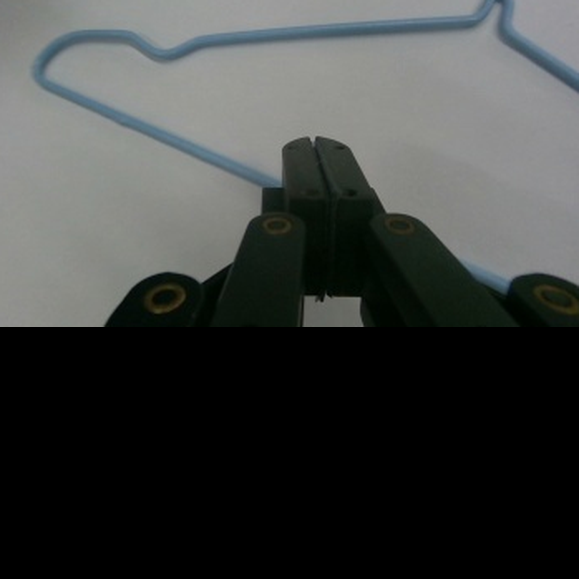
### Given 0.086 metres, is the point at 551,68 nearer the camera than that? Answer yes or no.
No

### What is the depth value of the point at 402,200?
0.145 metres

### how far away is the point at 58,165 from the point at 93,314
0.071 metres

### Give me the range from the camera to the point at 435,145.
0.148 metres

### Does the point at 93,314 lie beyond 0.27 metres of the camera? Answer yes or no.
No

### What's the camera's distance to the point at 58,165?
0.168 metres

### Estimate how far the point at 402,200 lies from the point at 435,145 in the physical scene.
0.027 metres

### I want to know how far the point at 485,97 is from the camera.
0.150 metres

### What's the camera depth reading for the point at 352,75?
0.160 metres

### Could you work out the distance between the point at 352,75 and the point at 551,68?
0.081 metres

